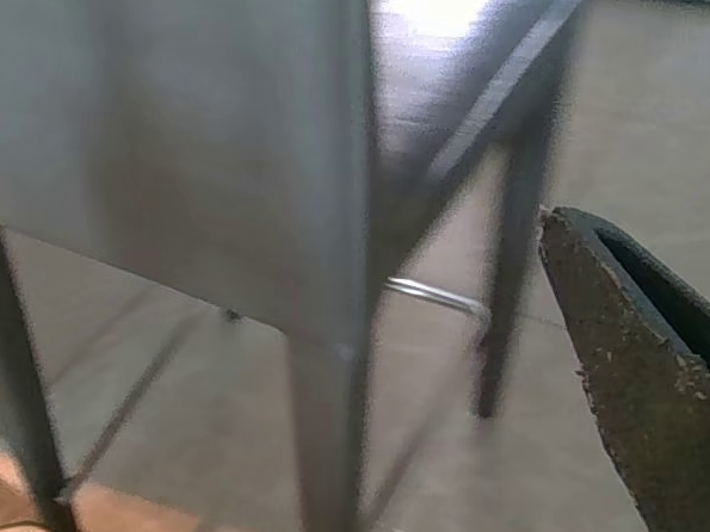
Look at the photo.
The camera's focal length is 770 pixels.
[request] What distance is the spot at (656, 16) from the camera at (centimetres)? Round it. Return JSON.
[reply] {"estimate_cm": 186}
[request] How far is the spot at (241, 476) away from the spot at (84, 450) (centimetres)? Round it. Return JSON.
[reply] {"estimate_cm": 21}
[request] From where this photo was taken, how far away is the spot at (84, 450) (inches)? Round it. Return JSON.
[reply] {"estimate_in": 38}
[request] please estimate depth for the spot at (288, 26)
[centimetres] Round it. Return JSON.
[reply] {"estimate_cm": 26}
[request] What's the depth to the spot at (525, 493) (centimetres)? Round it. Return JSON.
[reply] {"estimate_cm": 95}
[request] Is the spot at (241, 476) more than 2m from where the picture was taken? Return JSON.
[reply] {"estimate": false}
